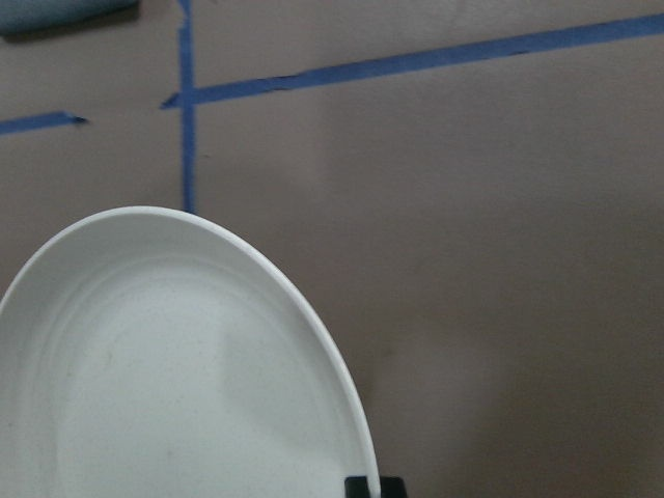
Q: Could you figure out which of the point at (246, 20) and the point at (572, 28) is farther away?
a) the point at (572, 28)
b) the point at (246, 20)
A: b)
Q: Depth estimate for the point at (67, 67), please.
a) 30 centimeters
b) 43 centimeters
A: a)
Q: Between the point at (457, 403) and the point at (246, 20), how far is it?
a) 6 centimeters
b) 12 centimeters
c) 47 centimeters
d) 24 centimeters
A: d)
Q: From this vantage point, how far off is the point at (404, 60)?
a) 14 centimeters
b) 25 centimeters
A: b)
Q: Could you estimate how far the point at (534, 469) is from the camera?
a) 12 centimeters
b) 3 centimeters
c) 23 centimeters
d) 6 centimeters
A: c)
